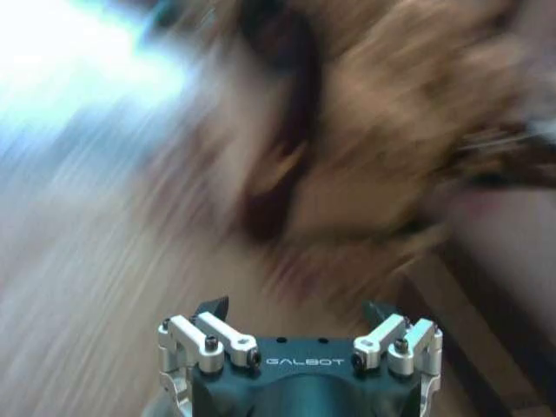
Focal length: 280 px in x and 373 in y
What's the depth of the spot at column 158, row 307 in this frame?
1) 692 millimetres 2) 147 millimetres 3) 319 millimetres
1)
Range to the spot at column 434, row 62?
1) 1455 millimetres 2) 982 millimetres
2)
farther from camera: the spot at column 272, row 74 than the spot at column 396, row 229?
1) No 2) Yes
1)
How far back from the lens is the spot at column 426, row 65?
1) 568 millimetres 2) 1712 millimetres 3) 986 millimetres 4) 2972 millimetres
3)
